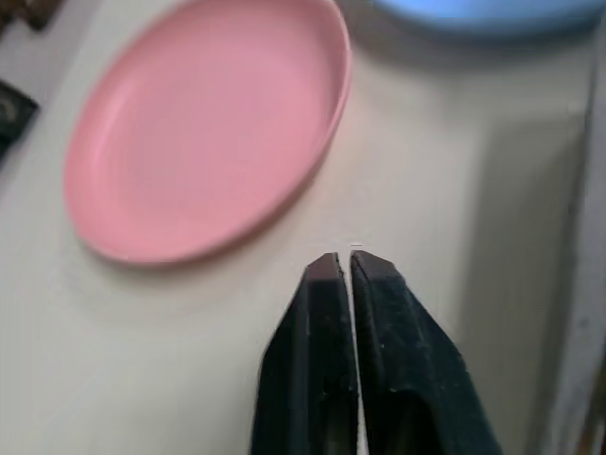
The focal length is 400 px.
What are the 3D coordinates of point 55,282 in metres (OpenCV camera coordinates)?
(-0.160, 0.035, 0.259)

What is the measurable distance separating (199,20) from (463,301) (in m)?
0.25

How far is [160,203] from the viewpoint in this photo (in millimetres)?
241

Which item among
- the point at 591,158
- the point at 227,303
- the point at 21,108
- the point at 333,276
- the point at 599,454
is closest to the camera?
the point at 333,276

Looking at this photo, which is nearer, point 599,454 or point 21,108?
point 599,454

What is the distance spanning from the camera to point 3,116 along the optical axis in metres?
0.32

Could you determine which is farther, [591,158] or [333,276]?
[591,158]

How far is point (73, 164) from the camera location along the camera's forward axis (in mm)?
265

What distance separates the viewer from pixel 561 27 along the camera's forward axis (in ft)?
0.52

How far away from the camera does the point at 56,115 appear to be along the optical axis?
35.0 cm

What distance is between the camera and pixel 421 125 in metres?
0.18

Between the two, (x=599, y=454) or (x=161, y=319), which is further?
(x=161, y=319)

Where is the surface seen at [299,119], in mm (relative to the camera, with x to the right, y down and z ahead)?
(-1, -57, 214)

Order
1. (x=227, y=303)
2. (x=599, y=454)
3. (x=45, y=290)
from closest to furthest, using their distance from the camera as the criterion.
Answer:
1. (x=599, y=454)
2. (x=227, y=303)
3. (x=45, y=290)

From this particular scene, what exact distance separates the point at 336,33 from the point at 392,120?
0.194ft

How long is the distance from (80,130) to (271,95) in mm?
140

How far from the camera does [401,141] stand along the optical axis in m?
0.18

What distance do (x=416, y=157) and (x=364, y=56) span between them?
2.75 inches

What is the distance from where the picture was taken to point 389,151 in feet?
0.60

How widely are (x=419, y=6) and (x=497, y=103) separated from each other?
0.06m

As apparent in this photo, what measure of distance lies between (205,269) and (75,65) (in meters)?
0.28

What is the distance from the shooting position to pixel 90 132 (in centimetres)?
28.0

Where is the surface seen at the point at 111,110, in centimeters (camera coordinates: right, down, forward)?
(-13.7, -8.4, 28.9)
